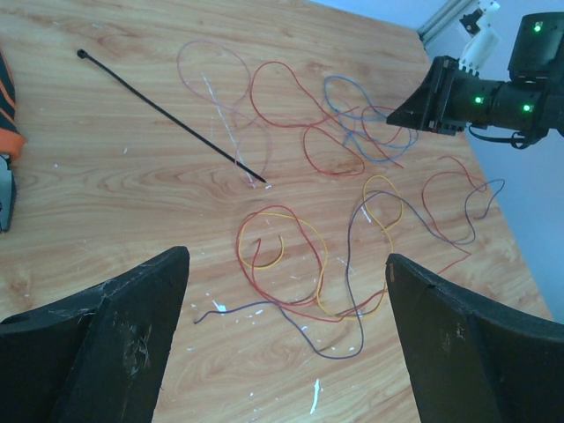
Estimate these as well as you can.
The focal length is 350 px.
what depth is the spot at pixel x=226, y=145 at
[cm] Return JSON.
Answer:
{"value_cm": 42.1}
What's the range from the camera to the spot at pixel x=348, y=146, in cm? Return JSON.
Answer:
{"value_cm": 53.2}
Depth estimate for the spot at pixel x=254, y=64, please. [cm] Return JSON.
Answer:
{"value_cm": 49.4}
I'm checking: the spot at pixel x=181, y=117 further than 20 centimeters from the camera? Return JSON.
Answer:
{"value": true}
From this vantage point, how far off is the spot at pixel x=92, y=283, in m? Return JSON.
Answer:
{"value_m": 0.300}
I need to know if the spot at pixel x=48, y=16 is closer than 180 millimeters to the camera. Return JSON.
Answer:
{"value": false}
